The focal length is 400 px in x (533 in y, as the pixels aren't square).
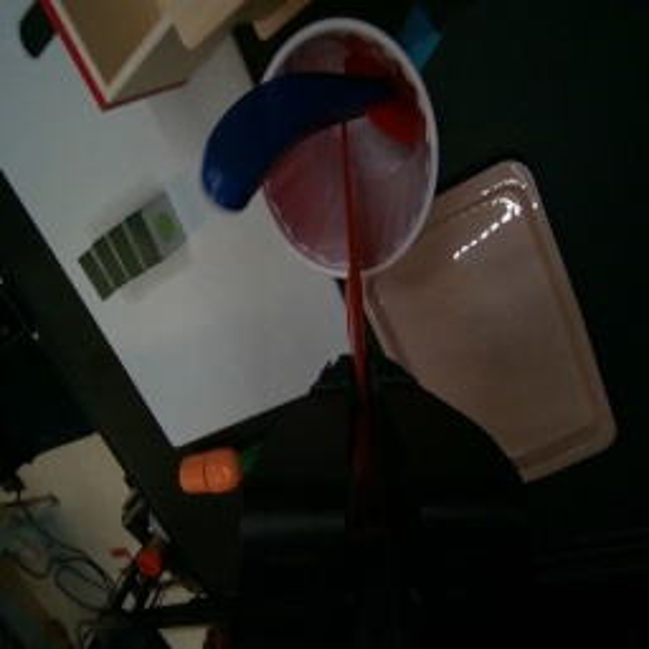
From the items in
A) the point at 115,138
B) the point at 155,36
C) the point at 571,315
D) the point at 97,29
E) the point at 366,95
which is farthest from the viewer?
the point at 115,138

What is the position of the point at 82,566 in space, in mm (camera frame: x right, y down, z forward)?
(-1486, 1097, 2382)

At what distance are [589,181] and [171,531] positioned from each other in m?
0.600

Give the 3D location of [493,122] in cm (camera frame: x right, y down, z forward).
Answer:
(12.3, -11.3, 29.3)

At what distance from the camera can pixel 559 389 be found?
14.11 inches

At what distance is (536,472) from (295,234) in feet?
1.001

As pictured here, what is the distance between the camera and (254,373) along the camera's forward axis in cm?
43.3

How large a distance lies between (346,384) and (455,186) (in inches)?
9.48

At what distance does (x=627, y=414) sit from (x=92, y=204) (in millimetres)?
534

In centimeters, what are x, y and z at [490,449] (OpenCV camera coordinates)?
(3.3, 1.9, 8.0)

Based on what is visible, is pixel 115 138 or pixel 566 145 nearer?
pixel 566 145

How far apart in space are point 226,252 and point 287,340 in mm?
89

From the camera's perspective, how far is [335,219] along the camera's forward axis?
0.269m

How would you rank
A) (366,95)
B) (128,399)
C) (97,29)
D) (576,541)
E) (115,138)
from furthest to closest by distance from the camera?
(128,399) > (576,541) > (115,138) > (97,29) > (366,95)

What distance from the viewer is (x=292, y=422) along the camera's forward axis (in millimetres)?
94

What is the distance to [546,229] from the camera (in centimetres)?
30.5

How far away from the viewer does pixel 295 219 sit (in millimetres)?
253

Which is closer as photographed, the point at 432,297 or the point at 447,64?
the point at 447,64

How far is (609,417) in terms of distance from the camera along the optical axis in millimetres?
352

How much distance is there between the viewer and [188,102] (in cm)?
33.6

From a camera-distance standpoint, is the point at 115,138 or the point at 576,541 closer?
the point at 115,138

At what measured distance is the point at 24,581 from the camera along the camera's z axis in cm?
259.7

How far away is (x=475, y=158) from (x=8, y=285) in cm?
52.3
